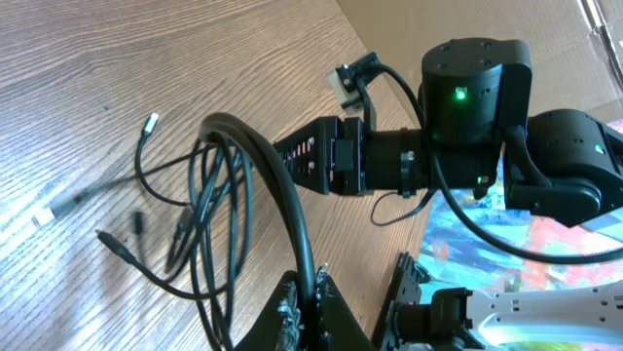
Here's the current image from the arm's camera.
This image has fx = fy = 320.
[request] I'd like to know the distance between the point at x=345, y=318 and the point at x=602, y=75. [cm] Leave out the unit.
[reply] 91.8
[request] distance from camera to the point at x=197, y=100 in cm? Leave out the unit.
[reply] 44.6
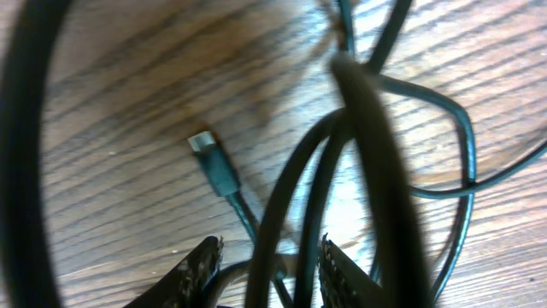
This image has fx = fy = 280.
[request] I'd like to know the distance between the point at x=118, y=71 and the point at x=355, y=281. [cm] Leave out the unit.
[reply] 10.2
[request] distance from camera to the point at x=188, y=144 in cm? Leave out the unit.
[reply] 11.4
